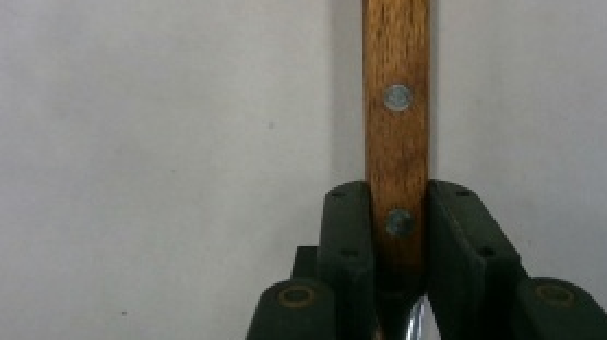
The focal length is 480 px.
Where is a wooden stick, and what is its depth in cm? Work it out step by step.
Location: (398, 55)
Endpoints: (365, 108), (426, 108)
Span in the image = 426 - 365 = 61 px
True span ~ 1.1 cm
Distance = focal length * true span / span in the image = 480 * 1.1 / 61 = 8.7 cm
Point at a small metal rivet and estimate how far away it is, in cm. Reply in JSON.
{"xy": [398, 94], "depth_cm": 8.4}
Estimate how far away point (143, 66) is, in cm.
11.9
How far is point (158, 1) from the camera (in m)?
0.121
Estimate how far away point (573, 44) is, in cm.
11.9
